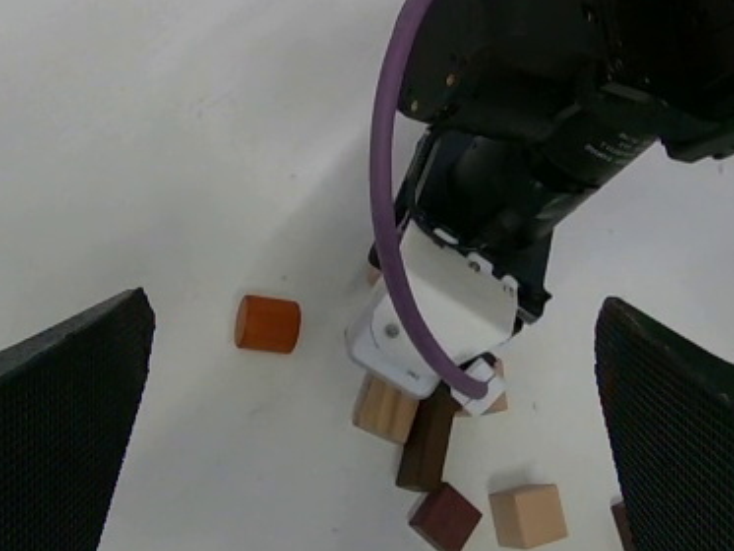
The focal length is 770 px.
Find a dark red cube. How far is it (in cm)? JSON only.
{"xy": [447, 518], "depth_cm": 42.8}
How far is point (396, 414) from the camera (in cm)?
43.6
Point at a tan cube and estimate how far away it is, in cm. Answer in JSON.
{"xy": [530, 522], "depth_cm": 43.2}
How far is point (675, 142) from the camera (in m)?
0.289
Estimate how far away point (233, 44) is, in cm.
48.5
